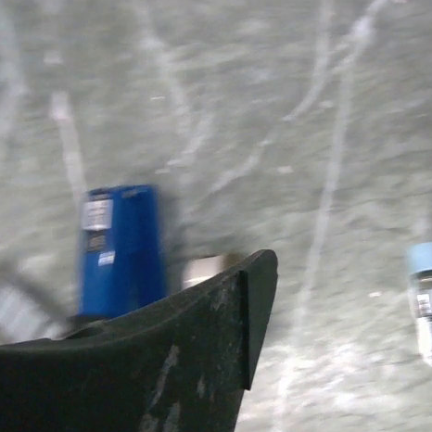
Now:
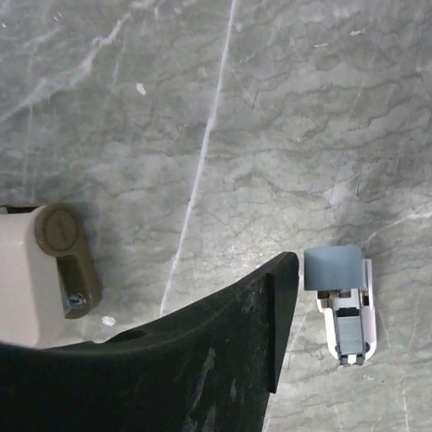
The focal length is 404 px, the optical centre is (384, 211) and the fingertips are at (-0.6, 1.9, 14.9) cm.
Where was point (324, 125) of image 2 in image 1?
[406, 179]
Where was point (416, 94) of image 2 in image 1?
out of view
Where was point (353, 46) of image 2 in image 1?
[422, 124]
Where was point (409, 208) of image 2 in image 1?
out of view
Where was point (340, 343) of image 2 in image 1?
out of view
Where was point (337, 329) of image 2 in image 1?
out of view
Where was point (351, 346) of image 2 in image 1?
out of view
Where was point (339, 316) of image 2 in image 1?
out of view
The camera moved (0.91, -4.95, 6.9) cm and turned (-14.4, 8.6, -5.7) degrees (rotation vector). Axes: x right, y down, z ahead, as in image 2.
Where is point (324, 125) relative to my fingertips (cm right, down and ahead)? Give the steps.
Match in image 1: (406, 179)
Lens distortion: small
Corrected for the turn = (406, 179) rotated by (14.4, -8.6, 5.7) degrees = (353, 72)
Parallax in y = 72 − 125 = -53 px
Pixels from centre = 72 − 211 = -139 px
Depth = (focal length × move down − pixels from centre × move ahead) / parallax = (404 × (-4.95) − (-139) × 6.9) / (-53) = (-1999.8 − (-959.1)) / (-53) = -1040.7 / (-53) = 19.6 cm
Right of the camera = (x − centre x) × depth / focal length = (324 − 384) × 19.6 / 404 = -2.9 cm
Down from the camera = (y − centre y) × depth / focal length = (125 − 211) × 19.6 / 404 = -4.2 cm
From the fingertips = (right, down, depth) − fingertips = (-2.9, -4.2, 19.6) − (-0.6, 1.9, 14.9) = (-2.3, -6.1, 4.7) cm
If I closed now, would that point be between the fingertips? no
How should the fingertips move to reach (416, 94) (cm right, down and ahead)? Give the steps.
Match in image 1: out of view, so can't triangulate
Depth by eye ≈ 19.0 cm
Right of the camera = (x − centre x) × depth / focal length = (416 − 384) × 19.0 / 404 = 1.5 cm
Down from the camera = (y − centre y) × depth / focal length = (94 − 211) × 19.0 / 404 = -5.5 cm
From the fingertips = (right, down, depth) − fingertips = (1.5, -5.5, 19.0) − (-0.6, 1.9, 14.9) = (2.1, -7.4, 4.1) cm
If I closed now, would that point be between the fingertips? no
